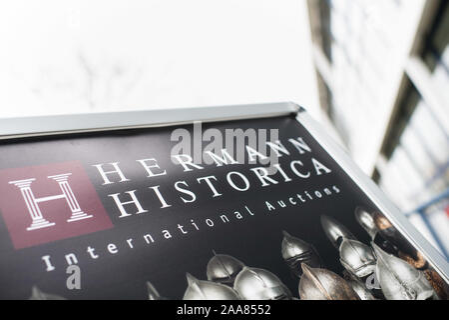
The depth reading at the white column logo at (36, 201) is 62.0 cm.
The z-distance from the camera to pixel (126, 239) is 62.7 cm.
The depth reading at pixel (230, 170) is 78.1 cm.
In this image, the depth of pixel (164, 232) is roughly 65.1 cm.
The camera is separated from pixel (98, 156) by 70.3 cm.
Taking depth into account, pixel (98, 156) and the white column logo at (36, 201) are 11.4 cm apart.
